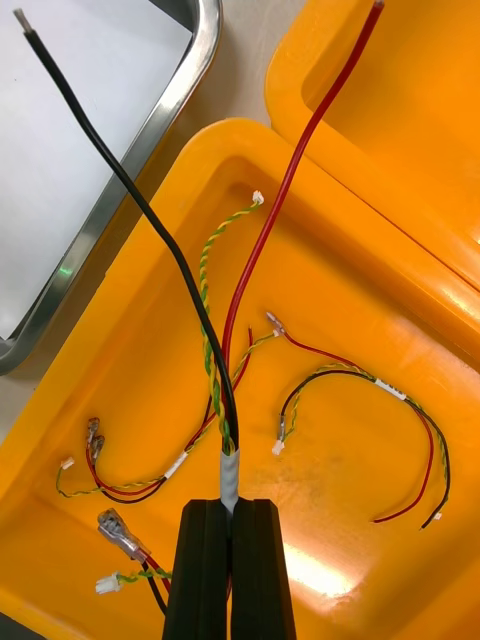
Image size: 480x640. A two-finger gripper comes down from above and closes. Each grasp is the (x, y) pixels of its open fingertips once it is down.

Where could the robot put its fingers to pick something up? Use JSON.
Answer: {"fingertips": [[269, 139], [324, 168]]}

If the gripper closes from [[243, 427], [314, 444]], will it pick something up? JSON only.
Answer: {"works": true}

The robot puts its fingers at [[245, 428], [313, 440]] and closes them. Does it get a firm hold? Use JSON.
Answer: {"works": true}

